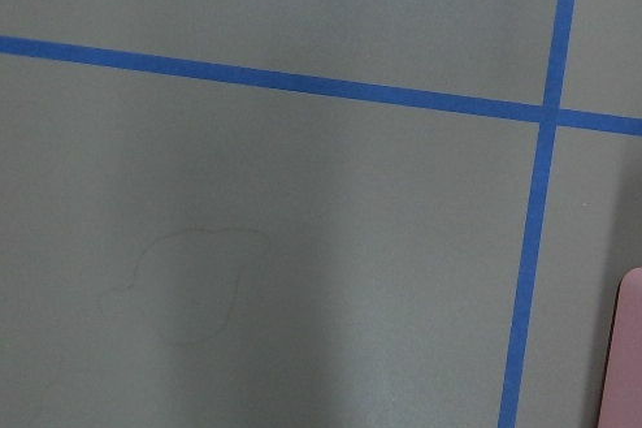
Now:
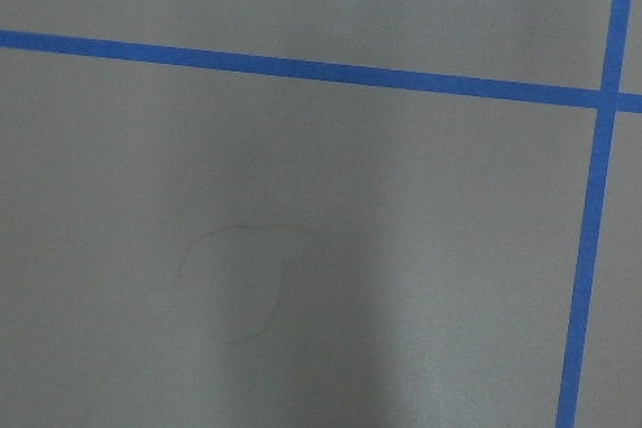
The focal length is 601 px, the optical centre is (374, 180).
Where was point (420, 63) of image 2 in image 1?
[375, 75]
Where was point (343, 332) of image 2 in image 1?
[296, 334]
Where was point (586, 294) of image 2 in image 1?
[528, 298]
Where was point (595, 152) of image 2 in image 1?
[538, 164]
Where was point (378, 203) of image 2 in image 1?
[332, 209]
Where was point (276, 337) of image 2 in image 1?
[229, 339]
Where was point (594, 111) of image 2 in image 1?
[537, 125]
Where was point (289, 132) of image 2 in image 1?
[246, 138]
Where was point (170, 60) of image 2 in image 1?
[130, 65]
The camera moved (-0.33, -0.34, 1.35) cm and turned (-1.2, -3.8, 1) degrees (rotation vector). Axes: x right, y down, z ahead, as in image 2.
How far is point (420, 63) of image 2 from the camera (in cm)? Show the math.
In image 1: (375, 75)
Lens distortion: small
Without the rotation = (375, 75) rotated by (1.2, 3.8, -1) degrees = (413, 61)
Disparity in x = 413 - 420 = -7 px, too small to triangulate
Depth by eye ≈ 33.6 cm
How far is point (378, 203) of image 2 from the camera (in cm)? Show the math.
In image 1: (332, 209)
Lens distortion: small
Without the rotation = (332, 209) rotated by (1.2, 3.8, -1) degrees = (372, 197)
Disparity in x = 372 - 378 = -6 px, too small to triangulate
Depth by eye ≈ 34.1 cm
